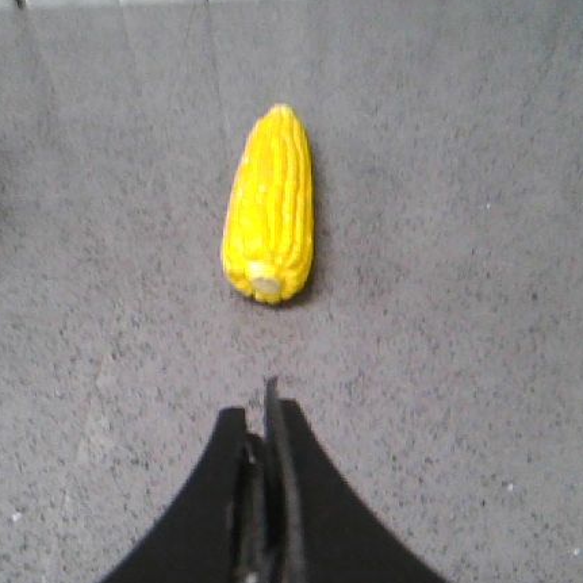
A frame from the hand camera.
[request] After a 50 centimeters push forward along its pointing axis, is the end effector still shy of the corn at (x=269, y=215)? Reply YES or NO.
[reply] NO
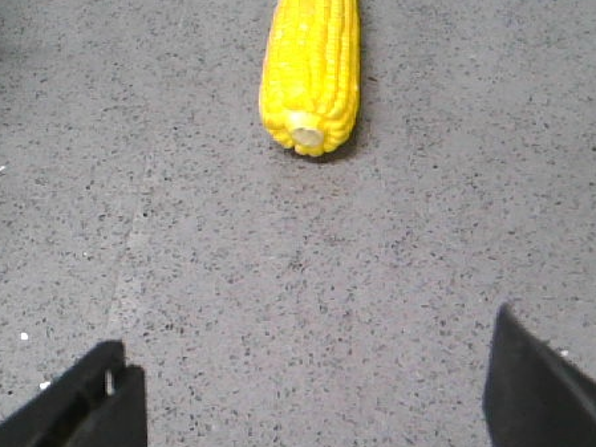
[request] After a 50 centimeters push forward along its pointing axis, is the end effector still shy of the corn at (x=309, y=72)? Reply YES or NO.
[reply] NO
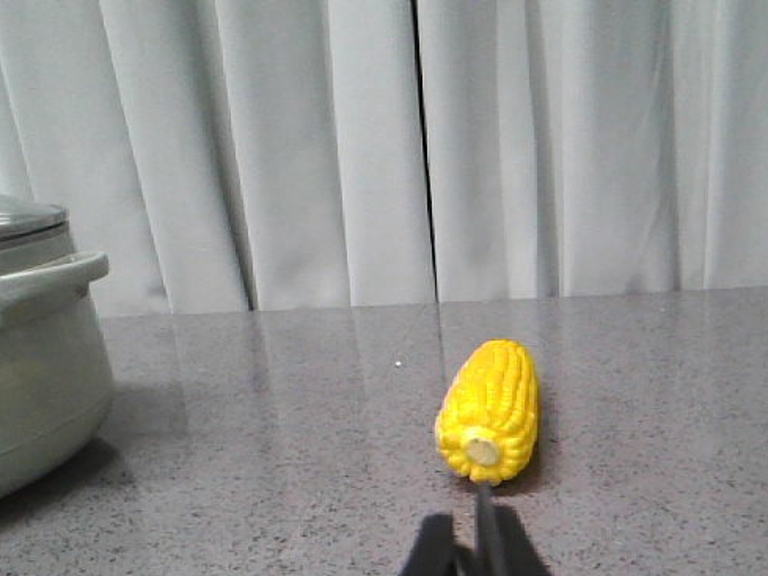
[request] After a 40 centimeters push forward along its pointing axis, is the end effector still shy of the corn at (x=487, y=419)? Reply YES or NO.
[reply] NO
